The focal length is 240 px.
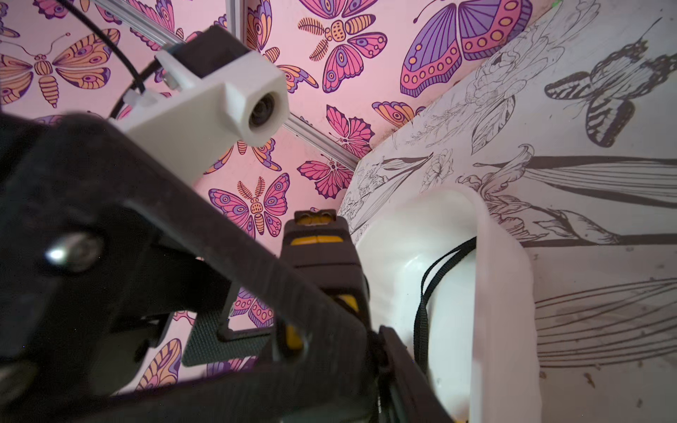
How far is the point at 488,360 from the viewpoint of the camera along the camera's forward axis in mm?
102

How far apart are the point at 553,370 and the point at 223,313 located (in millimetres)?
179

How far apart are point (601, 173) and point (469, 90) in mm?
234

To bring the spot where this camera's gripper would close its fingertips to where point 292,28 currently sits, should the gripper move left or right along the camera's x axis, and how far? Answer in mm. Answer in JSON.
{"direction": "left", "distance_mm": 82}

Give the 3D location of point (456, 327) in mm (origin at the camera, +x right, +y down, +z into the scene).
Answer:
(101, 91, 193)

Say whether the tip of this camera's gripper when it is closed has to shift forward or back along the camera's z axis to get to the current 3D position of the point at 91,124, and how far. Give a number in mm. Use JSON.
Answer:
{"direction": "back", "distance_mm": 61}

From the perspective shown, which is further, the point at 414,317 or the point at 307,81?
the point at 307,81

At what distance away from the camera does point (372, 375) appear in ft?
0.192

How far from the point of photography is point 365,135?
0.659 metres

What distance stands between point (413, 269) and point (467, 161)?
133 millimetres

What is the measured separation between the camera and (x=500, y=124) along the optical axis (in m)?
0.257

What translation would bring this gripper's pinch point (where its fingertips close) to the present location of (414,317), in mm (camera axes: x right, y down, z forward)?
(81, 52, 143)

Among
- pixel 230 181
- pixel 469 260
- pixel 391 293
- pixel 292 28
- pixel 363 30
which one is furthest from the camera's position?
pixel 230 181

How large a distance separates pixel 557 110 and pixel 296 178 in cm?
59.3

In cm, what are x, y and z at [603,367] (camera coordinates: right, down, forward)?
(13.3, 7.3, 11.7)

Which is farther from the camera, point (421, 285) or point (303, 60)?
point (303, 60)

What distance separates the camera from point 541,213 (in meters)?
0.177

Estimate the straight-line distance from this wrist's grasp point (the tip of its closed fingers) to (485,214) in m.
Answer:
0.111

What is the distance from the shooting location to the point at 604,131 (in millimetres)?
165

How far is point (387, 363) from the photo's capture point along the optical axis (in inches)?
2.63

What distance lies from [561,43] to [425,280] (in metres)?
0.255

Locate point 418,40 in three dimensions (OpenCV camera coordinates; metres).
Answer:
(0.144, -0.259, 0.395)

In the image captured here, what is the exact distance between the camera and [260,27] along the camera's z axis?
0.508 metres

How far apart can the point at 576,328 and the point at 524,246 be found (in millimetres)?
58

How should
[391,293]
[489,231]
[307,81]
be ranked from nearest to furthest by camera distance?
[489,231]
[391,293]
[307,81]

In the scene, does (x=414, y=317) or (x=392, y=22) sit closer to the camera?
(x=414, y=317)

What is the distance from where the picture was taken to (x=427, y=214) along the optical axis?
0.716 ft
